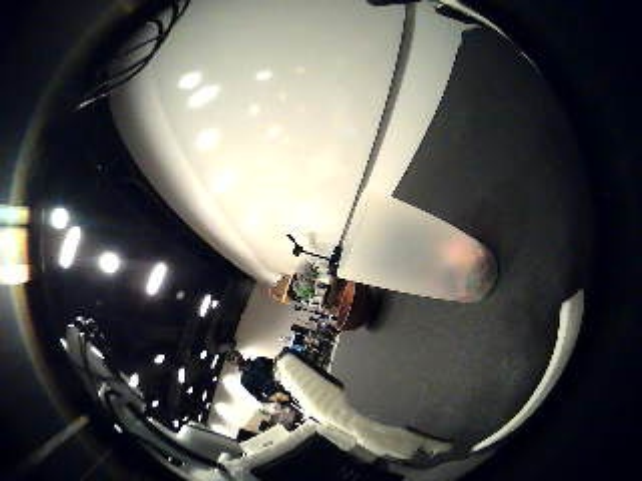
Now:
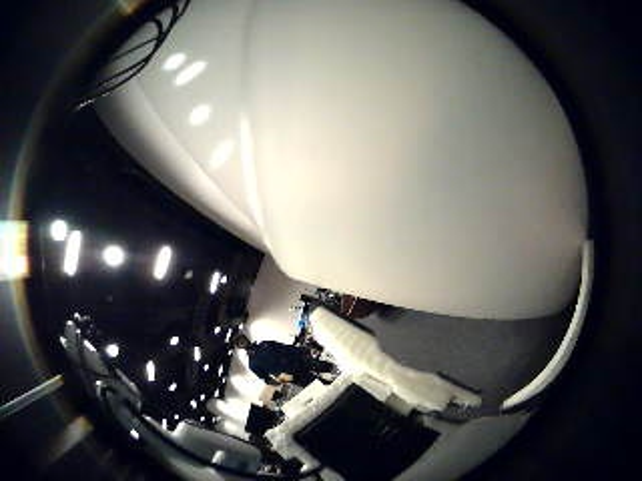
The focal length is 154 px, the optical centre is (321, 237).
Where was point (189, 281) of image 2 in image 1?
[180, 301]
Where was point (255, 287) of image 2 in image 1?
[244, 315]
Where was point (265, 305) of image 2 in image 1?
[253, 335]
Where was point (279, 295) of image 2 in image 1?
[268, 326]
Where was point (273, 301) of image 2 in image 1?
[261, 331]
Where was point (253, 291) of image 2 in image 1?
[242, 319]
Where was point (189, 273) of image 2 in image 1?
[181, 293]
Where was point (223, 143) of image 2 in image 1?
[234, 175]
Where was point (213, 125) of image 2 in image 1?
[227, 158]
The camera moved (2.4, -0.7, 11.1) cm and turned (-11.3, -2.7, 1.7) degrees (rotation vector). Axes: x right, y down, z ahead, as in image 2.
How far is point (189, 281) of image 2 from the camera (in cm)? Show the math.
Match in image 1: (180, 301)
Lens distortion: too large to triangulate
Depth ≈ 305.3 cm
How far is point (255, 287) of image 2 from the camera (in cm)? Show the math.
Match in image 1: (244, 315)
Lens distortion: too large to triangulate
Depth ≈ 594.2 cm
